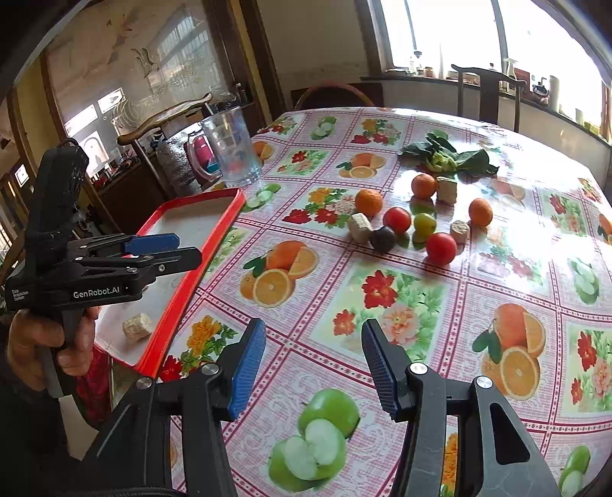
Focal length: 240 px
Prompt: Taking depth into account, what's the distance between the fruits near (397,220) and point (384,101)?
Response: 158.2 cm

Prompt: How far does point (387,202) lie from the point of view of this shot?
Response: 29.3 cm

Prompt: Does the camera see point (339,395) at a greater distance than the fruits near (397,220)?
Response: No

